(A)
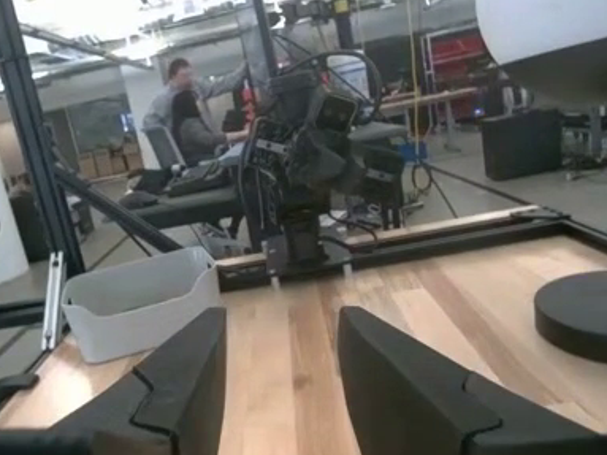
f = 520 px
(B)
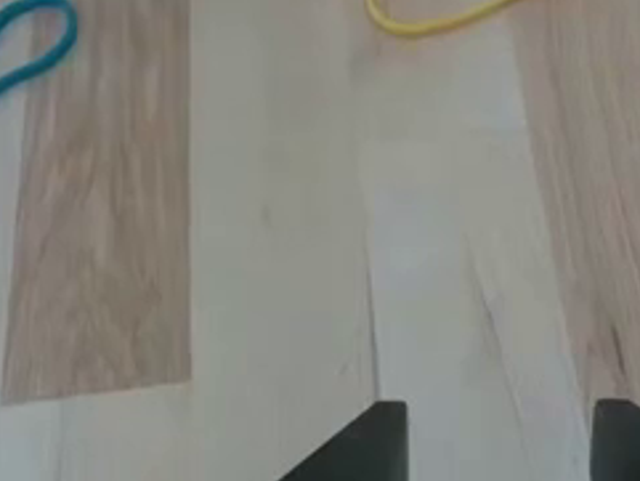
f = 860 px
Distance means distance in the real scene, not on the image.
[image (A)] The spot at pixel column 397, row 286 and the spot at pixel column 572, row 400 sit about 0.3 m from each other.
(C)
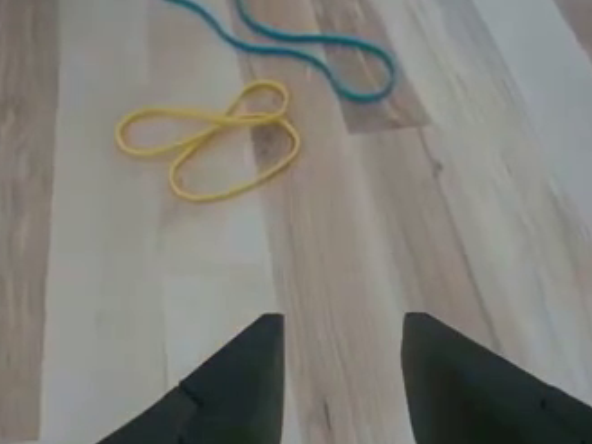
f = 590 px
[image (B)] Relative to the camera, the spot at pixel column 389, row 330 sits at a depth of 0.2 m.
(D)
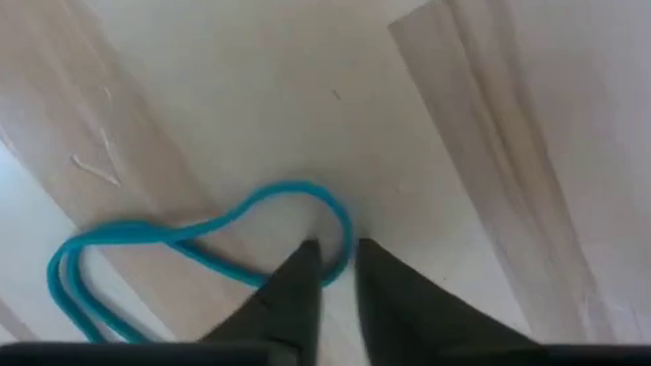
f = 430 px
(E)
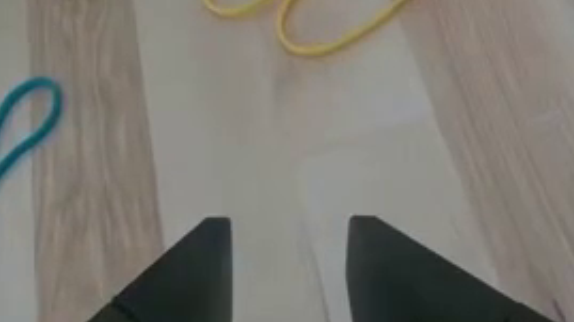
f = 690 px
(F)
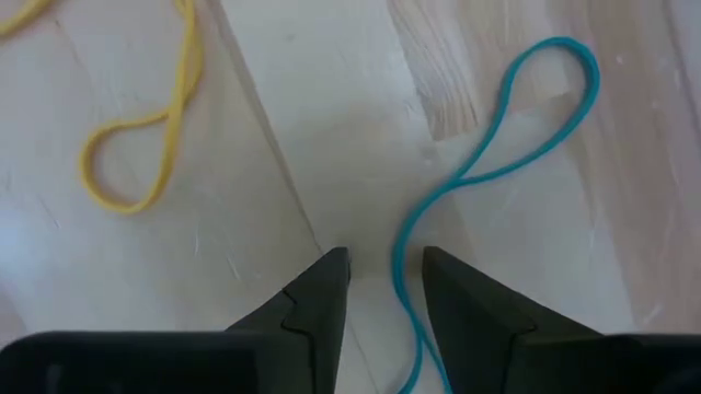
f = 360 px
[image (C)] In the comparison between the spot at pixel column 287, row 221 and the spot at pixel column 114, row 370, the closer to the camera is the spot at pixel column 114, row 370.
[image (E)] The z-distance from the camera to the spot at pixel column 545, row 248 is 0.2 m.
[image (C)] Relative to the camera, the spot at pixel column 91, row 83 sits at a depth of 0.3 m.
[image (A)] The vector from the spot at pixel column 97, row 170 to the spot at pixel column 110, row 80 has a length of 0.8 m.
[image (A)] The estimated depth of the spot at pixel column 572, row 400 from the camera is 0.4 m.
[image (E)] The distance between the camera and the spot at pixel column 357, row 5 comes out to 0.2 m.
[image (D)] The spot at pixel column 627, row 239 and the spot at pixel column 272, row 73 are 0.1 m apart.
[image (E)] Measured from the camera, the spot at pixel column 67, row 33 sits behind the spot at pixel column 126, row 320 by 0.2 m.
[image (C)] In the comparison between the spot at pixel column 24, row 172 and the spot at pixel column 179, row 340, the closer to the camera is the spot at pixel column 179, row 340.
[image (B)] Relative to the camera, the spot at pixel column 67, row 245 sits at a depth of 0.2 m.
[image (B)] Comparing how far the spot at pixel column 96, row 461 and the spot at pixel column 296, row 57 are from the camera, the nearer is the spot at pixel column 96, row 461.
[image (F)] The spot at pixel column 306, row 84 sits 0.1 m from the camera.
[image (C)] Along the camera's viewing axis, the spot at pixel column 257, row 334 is 0.1 m out.
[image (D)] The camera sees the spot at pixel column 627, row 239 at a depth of 0.1 m.
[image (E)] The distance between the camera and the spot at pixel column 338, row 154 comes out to 0.2 m.
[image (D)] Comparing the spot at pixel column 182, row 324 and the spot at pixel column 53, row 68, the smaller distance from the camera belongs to the spot at pixel column 53, row 68.
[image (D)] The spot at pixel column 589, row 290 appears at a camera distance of 0.1 m.
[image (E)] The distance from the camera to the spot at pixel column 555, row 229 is 0.2 m.
